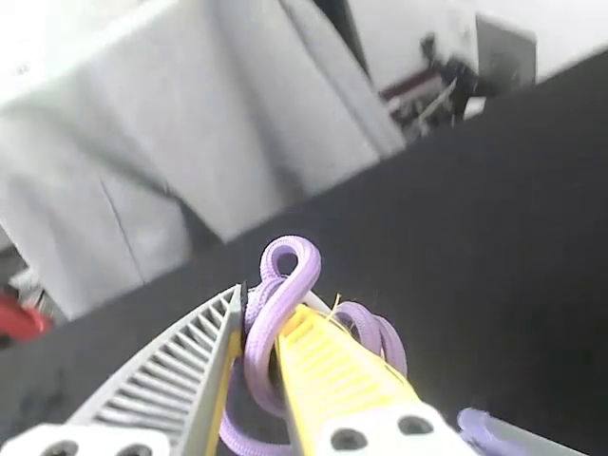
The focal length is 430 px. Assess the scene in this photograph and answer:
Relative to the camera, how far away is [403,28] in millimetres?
1827

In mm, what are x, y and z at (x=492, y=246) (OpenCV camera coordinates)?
(185, 22, 396)

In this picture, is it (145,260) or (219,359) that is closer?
(219,359)

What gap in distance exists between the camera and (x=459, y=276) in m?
0.389

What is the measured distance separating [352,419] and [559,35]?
1355mm

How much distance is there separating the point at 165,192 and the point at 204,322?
579mm

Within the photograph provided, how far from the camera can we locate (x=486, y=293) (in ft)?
1.204

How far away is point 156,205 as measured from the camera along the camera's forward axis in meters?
0.661

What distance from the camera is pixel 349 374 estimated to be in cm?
9.2

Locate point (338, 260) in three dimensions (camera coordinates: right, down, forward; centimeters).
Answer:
(5.1, 4.1, 46.5)

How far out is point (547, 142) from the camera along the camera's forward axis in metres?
0.454

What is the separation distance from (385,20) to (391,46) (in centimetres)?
11.3

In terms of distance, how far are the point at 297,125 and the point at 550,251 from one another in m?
0.397

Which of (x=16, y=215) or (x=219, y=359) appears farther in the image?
(x=16, y=215)

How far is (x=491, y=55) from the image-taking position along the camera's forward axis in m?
1.480

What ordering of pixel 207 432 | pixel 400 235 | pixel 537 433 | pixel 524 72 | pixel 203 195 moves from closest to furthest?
pixel 207 432
pixel 537 433
pixel 400 235
pixel 203 195
pixel 524 72

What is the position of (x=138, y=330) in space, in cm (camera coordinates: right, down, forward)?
(-18.9, 13.2, 52.9)

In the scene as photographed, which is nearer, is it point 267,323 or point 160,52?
point 267,323

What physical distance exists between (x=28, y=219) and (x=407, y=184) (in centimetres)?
52.3

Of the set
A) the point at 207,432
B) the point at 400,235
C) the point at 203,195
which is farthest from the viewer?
the point at 203,195

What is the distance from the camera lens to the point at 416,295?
0.393 m

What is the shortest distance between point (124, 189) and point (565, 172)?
559mm

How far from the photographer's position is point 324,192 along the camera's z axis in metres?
0.560
